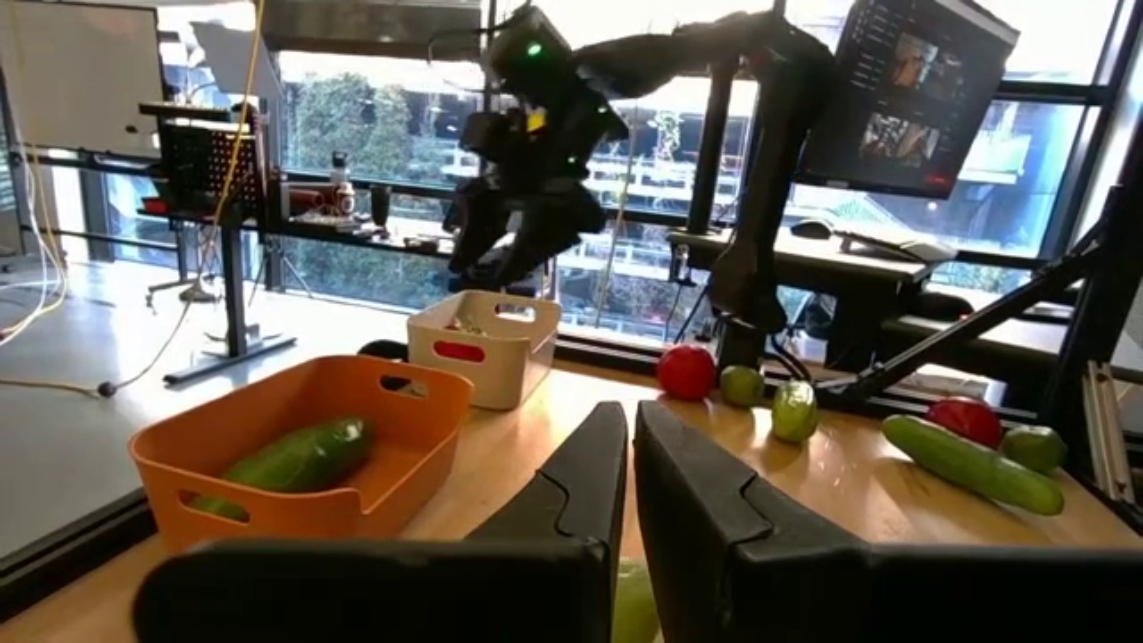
narrower than 0.029 m, the red tomato located at (684, 372)?

No.

For my lab report, what is the width of the green cucumber located at (967, 463) (meters)?

0.043

